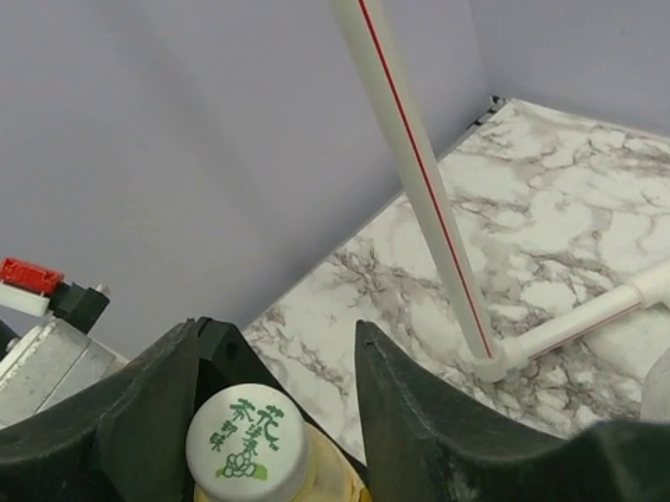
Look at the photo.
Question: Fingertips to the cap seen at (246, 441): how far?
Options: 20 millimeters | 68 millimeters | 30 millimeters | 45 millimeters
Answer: 30 millimeters

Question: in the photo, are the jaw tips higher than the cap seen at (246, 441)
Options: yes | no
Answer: yes

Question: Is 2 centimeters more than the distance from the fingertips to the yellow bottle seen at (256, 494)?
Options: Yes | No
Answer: No

